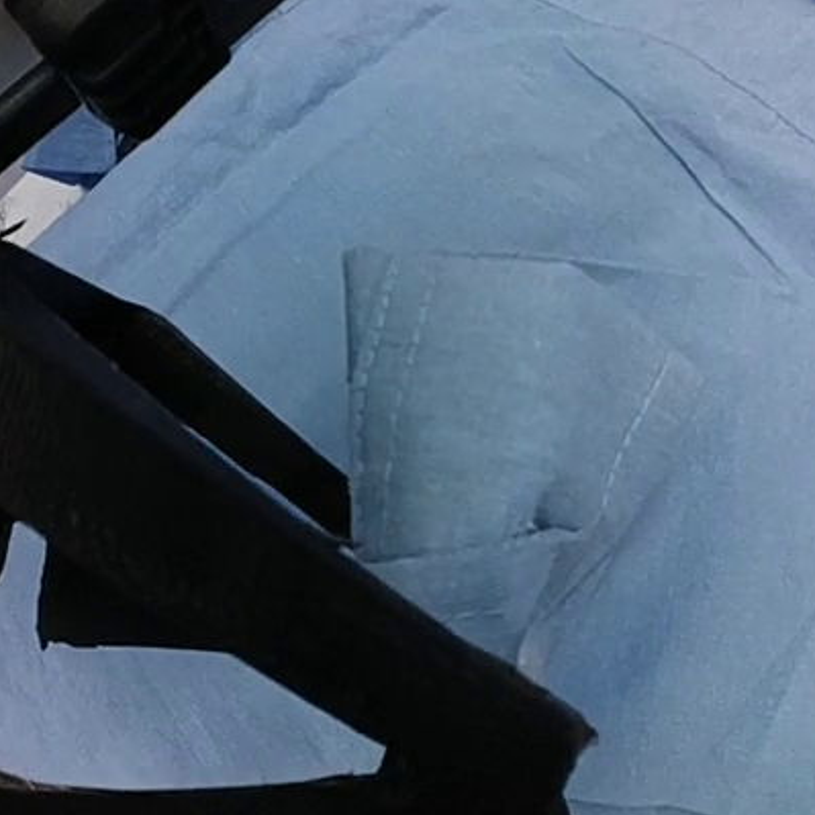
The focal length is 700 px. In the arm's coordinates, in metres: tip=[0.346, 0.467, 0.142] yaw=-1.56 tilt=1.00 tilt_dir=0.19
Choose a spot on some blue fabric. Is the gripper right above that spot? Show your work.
Blue fabric: at (789, 429)
Going straight down, the gripper lands at: (442, 724)
Error right in the picture: about 0.091 m
Error up in the picture: about 0.087 m
Picture right, in the arm's axes = (cos(yaw), sin(yaw)) = (cos(-1.56), sin(-1.56)) = (0.011, -1.000)
Picture up, in the arm's axes = (-sin(yaw), cos(yaw)) = (1.000, 0.011)
Move = error right * picture right + error up * picture up = 0.091 * (0.011, -1.000) + 0.087 * (1.000, 0.011) = (0.088, -0.090) m
Goal = tip + move = (0.346, 0.467) + (0.088, -0.090) = (0.434, 0.377) m
Length of the move = sqrt(0.088^2 + (-0.090)^2) = 0.126 m
Lined up (within 0.02 m)? 0.126 >= 0.02, so no
